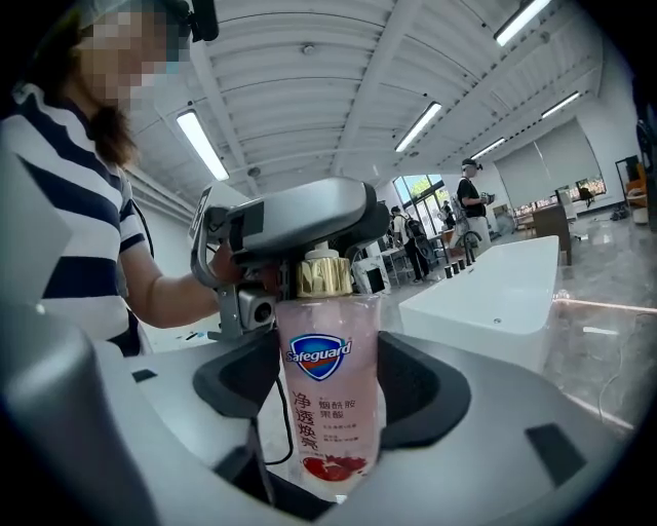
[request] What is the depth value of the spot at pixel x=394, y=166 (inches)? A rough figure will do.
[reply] About 145 inches
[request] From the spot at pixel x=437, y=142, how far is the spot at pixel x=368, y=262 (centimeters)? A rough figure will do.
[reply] About 346 centimeters
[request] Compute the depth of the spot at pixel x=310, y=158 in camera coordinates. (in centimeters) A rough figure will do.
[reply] About 265 centimeters
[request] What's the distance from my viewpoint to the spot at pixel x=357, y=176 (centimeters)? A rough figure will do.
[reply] About 352 centimeters
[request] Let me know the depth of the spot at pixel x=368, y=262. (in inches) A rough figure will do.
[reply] About 109 inches
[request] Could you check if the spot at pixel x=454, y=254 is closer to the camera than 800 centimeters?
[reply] Yep
